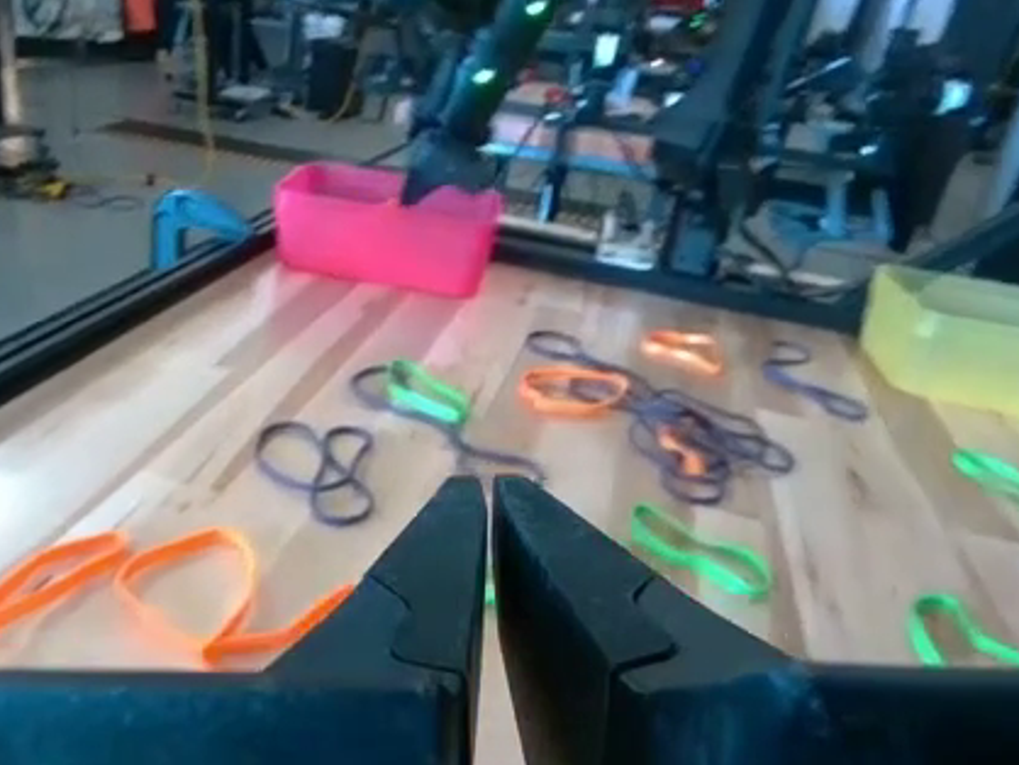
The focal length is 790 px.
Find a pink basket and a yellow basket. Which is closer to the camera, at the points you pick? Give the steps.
Pink basket: pixel (349, 237), depth ≈ 63.6 cm
Yellow basket: pixel (998, 347), depth ≈ 54.9 cm
Compare the depths: 54.9 < 63.6
Closer: yellow basket
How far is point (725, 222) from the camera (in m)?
0.684
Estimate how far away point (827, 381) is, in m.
0.587
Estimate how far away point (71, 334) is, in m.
0.467
